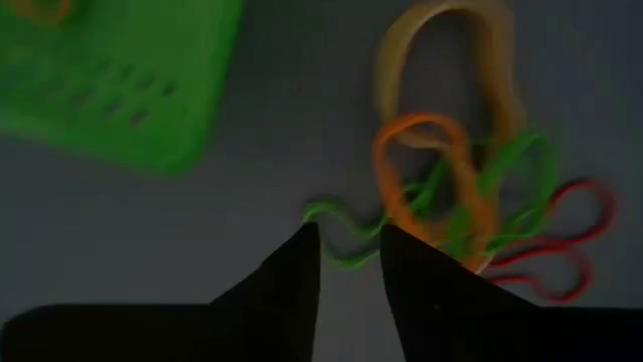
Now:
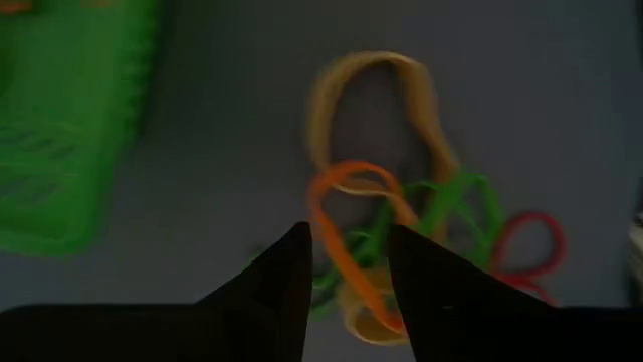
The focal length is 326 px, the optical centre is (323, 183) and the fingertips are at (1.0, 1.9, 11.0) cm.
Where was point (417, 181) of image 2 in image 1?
[477, 138]
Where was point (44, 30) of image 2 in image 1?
out of view
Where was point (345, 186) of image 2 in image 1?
[407, 139]
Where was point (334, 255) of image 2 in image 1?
[391, 205]
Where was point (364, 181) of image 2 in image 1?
[426, 134]
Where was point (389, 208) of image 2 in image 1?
[446, 164]
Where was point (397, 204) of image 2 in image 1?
[456, 159]
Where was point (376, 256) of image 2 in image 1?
[426, 211]
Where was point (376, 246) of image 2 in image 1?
[428, 200]
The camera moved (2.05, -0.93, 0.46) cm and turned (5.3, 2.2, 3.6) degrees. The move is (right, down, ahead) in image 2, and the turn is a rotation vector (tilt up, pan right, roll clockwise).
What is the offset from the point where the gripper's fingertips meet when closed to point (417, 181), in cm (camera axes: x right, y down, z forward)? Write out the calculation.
Same point in image 1: (477, 138)
Lens distortion: small
With the camera's turn undone = (477, 138) rotated by (-5.3, -2.2, -3.6) degrees = (458, 160)
Shift in x = 458 - 417 = 41 px
Pixels from centre = 458 - 323 = 135 px
Depth = (focal length * move right - pixels from centre * move ahead) / shift = (326 * 2.05 - 135 * 0.46) / 41 = (668.3 - 62.1) / 41 = 606.2 / 41 = 14.8 cm
Right of the camera = (x - centre x) * depth / focal length = (417 - 323) * 14.8 / 326 = 4.3 cm
Down from the camera = (y - centre y) * depth / focal length = (181 - 183) * 14.8 / 326 = -0.1 cm
From the fingertips = (right, down, depth) - fingertips = (4.3, -0.1, 14.8) - (1.0, 1.9, 11.0) = (3.3, -2.0, 3.8) cm
Between the fingers? no
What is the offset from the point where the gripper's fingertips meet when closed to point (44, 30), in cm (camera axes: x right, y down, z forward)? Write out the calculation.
Same point in image 1: out of view, so can't triangulate
Depth by eye ≈ 10.3 cm
Right of the camera = (x - centre x) * depth / focal length = (44 - 323) * 10.3 / 326 = -8.8 cm
Down from the camera = (y - centre y) * depth / focal length = (30 - 183) * 10.3 / 326 = -4.8 cm
From the fingertips = (right, down, depth) - fingertips = (-8.8, -4.8, 10.3) - (1.0, 1.9, 11.0) = (-9.8, -6.7, -0.7) cm
Between the fingers? no
